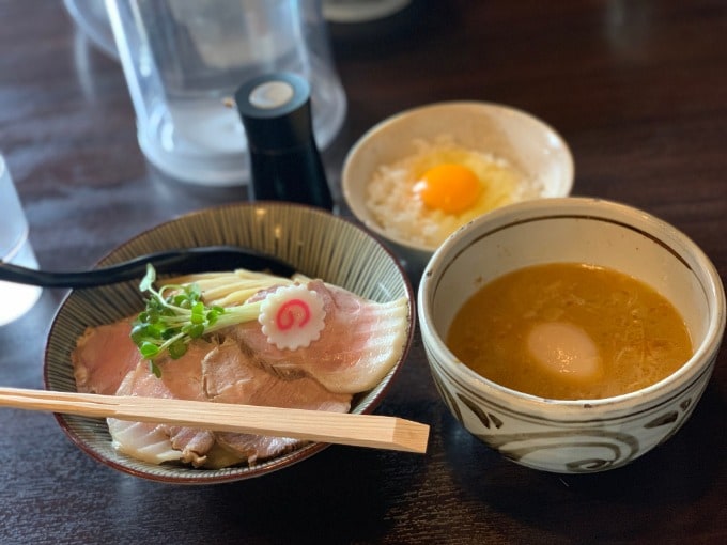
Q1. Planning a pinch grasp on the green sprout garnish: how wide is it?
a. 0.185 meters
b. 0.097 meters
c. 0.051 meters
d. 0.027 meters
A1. c. 0.051 meters

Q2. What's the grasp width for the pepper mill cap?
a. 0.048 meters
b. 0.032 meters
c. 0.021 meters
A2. a. 0.048 meters

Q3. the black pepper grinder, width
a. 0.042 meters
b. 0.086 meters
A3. a. 0.042 meters

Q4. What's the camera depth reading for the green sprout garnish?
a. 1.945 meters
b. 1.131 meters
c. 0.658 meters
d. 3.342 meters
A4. c. 0.658 meters

